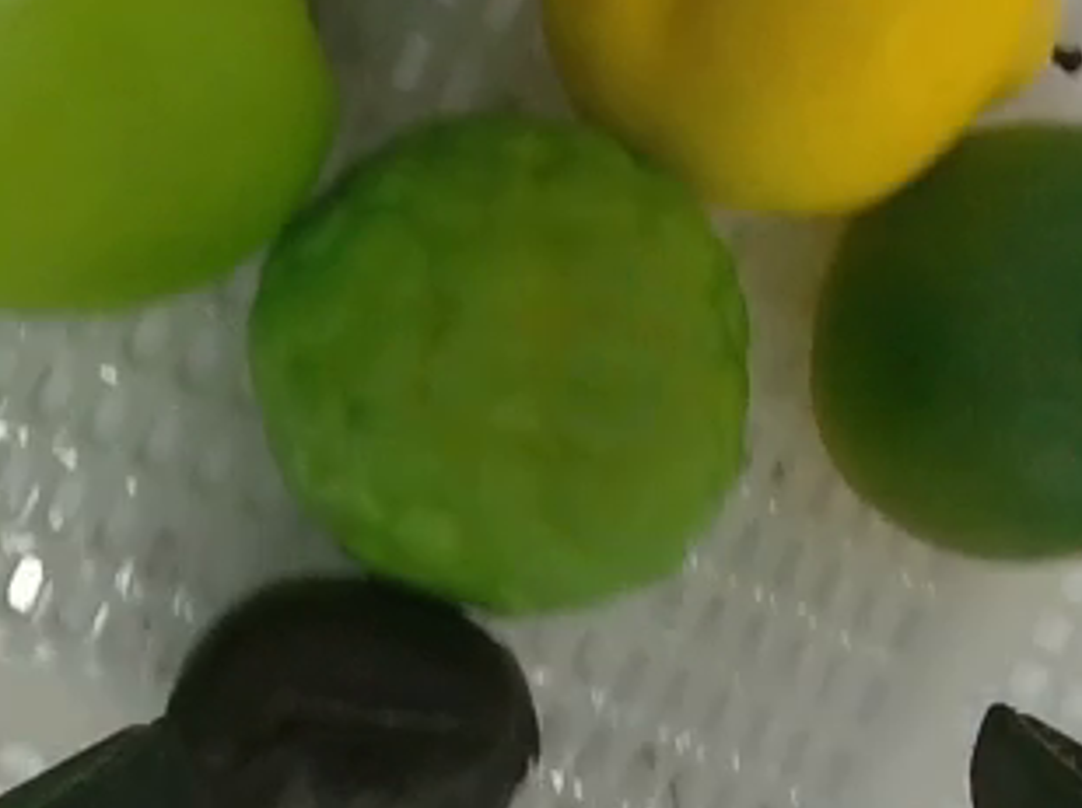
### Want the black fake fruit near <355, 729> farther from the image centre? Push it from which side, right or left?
right

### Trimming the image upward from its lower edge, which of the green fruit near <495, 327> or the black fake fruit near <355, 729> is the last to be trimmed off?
the green fruit

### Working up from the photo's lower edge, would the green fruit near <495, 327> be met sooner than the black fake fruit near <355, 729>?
no

